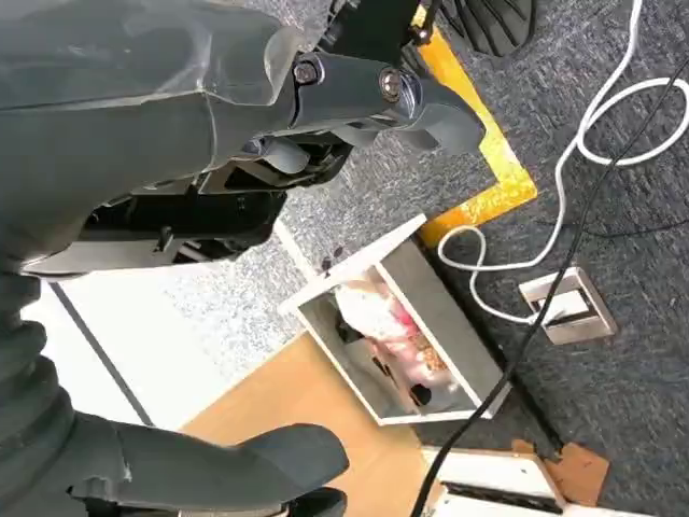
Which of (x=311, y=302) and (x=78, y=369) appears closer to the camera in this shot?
(x=311, y=302)

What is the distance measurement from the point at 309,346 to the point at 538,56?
786mm

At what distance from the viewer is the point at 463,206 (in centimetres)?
78.6

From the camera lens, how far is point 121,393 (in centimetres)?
279.4

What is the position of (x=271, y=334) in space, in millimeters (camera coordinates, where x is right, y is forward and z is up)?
(-236, 1524, -249)

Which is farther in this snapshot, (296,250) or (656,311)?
(296,250)

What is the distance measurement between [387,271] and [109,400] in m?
2.59

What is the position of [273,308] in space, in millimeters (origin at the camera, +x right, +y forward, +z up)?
(-215, 1428, -154)

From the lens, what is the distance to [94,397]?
2735mm

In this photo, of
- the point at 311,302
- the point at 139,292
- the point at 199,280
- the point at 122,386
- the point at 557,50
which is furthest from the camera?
the point at 122,386

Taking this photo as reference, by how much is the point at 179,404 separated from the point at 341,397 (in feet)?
6.42

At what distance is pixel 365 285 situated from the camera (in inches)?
37.32

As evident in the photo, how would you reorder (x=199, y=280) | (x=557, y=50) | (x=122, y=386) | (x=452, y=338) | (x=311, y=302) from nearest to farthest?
(x=557, y=50)
(x=452, y=338)
(x=311, y=302)
(x=199, y=280)
(x=122, y=386)

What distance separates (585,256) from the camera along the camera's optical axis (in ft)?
2.23

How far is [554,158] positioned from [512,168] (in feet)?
0.21

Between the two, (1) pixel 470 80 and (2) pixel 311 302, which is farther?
(2) pixel 311 302

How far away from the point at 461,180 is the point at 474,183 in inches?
0.97

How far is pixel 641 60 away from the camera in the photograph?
524 millimetres

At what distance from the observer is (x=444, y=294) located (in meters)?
0.85

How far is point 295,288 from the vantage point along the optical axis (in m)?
1.29

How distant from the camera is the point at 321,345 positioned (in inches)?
41.69

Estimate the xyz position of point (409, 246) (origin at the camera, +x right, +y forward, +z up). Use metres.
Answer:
(0.120, 0.842, 0.023)

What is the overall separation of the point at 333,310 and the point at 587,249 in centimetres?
57.1
